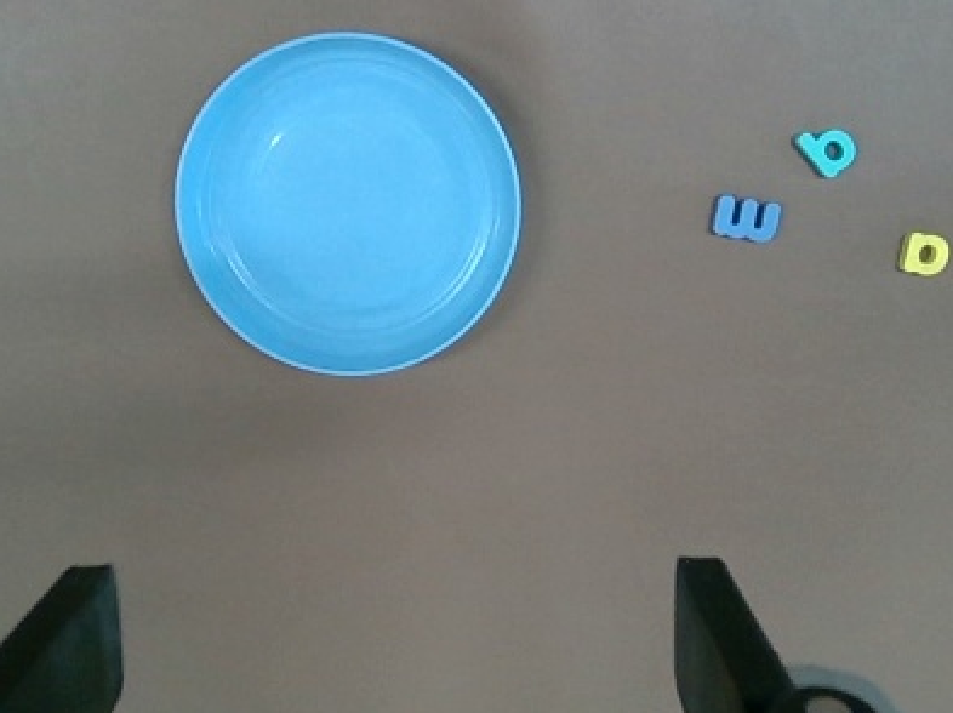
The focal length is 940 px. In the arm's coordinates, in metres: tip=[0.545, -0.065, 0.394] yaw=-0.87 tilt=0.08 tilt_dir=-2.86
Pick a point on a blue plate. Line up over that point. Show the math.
Blue plate: at (352, 202)
Where the gripper would land: (466, 219)
Offset right in the image ≈ -0.066 m
Offset up in the image ≈ 0.011 m
Image right, in the arm's axes = (cos(yaw), sin(yaw)) = (cos(-0.87), sin(-0.87)) = (0.645, -0.764)
Image up, in the arm's axes = (-sin(yaw), cos(yaw)) = (0.764, 0.645)
Move = offset right · image right + offset up · image up = -0.066 · (0.645, -0.764) + 0.011 · (0.764, 0.645) = (-0.034, 0.058) m
Target = tip + move = (0.545, -0.065) + (-0.034, 0.058) = (0.511, -0.007) m
Distance to move = √((-0.034)² + 0.058²) = 0.067 m
Lined up before moving (within 0.02 m)? 0.067 ≥ 0.02, so no
